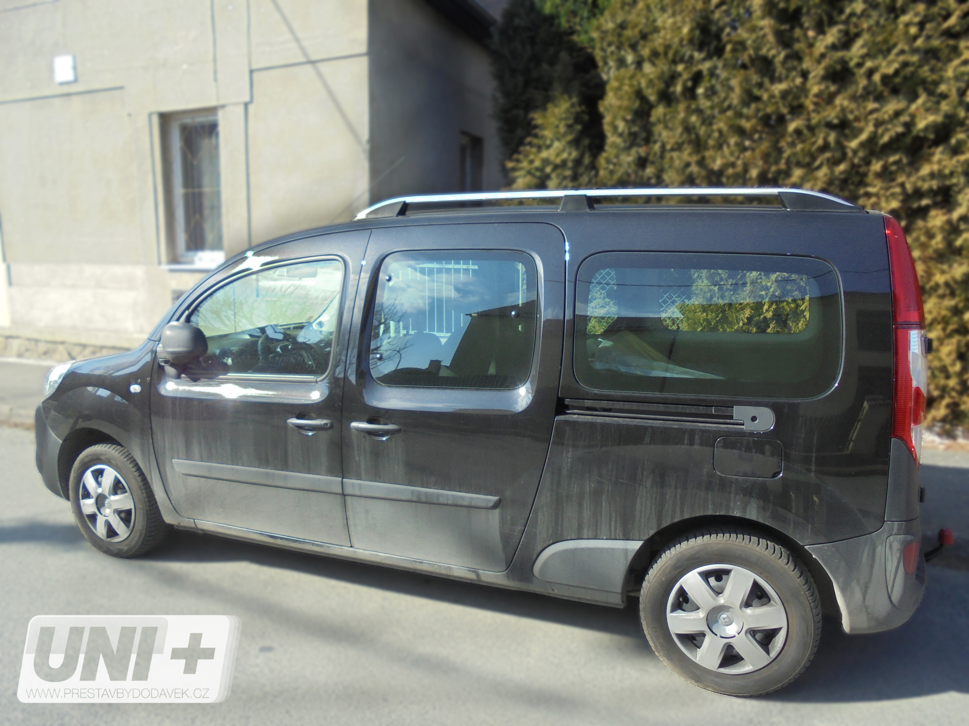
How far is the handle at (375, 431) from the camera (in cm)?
303.7
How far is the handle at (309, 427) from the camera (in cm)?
316.8
